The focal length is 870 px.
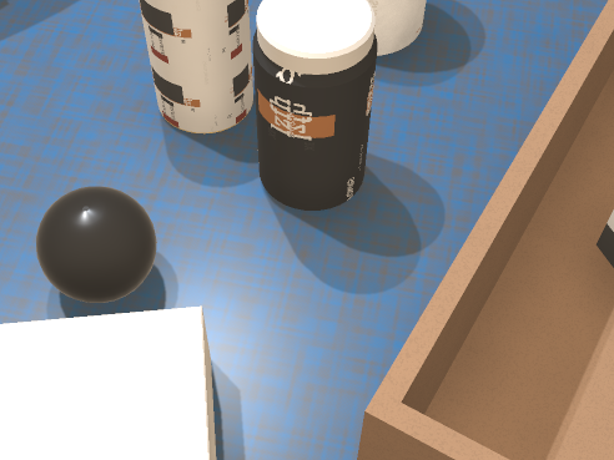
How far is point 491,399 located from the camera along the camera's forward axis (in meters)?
0.473

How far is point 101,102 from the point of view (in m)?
0.605

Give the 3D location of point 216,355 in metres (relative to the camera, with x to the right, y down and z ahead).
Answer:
(-0.051, 0.072, 0.490)

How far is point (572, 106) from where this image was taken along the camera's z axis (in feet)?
1.495

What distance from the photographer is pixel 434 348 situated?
14.57 inches

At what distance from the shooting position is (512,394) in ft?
1.557

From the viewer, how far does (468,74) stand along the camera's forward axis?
627 mm

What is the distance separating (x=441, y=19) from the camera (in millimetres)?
662

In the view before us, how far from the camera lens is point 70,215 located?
465 mm

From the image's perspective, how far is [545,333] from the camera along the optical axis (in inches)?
19.59
